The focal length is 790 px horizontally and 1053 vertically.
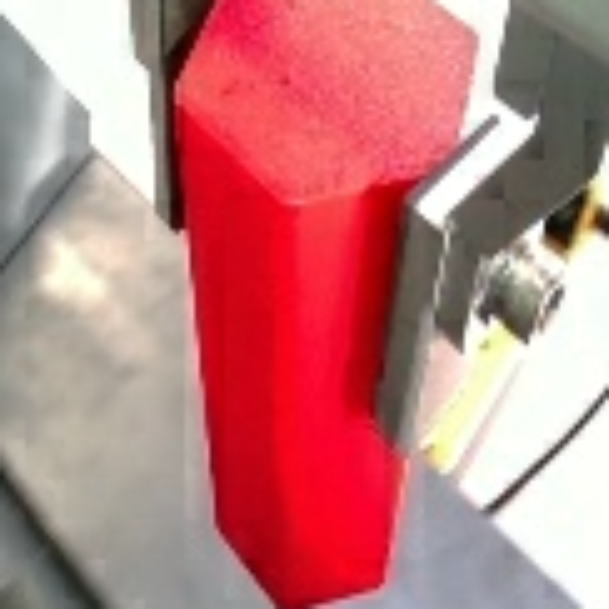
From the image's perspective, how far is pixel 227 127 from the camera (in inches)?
4.64

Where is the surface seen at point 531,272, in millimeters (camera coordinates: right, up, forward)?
(30, 3, 106)

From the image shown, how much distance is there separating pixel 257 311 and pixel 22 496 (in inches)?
12.11

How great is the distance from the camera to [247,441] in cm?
14.2

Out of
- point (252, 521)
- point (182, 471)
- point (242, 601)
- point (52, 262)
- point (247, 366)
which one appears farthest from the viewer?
point (52, 262)

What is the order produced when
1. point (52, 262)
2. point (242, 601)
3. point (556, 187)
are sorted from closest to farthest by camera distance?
point (556, 187)
point (242, 601)
point (52, 262)

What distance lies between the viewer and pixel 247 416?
138mm

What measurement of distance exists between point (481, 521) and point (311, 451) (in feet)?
1.05

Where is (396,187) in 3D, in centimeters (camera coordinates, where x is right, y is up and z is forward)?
(1.3, 1.2, 11.4)

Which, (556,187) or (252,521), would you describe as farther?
(252,521)

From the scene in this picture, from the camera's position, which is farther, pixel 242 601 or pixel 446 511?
pixel 446 511

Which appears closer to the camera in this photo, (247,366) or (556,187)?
(556,187)

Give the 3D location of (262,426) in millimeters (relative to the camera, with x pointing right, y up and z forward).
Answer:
(-7, -16, 134)

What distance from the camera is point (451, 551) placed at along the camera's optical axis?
0.41m

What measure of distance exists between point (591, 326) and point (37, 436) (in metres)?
0.37

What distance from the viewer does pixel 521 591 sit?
40.8cm

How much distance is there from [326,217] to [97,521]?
0.30 meters

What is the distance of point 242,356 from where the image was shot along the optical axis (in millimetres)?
131

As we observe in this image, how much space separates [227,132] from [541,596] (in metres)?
0.35

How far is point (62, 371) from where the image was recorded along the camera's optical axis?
445 mm

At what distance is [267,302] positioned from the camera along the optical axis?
4.69 inches

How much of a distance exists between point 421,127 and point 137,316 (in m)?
0.39

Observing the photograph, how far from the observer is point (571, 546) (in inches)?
20.19
